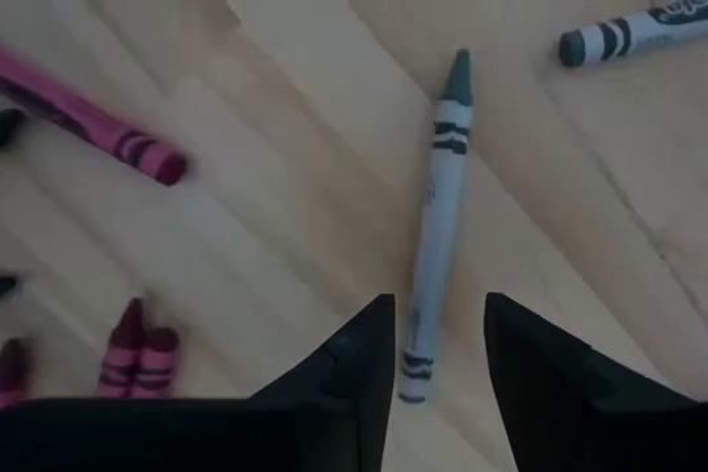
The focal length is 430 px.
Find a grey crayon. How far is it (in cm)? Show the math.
Pixel: (435, 197)
Edge pixels: (415, 403), (463, 50)
Apparent size = √((463 − 415)² + (403 − 50)²) = 356 px
True size ≈ 9.5 cm
Depth = focal length × true size / apparent size = 430 × 9.5 / 356 = 11.5 cm
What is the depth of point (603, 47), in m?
0.101
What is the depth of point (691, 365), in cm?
12.4
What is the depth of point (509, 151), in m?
0.110
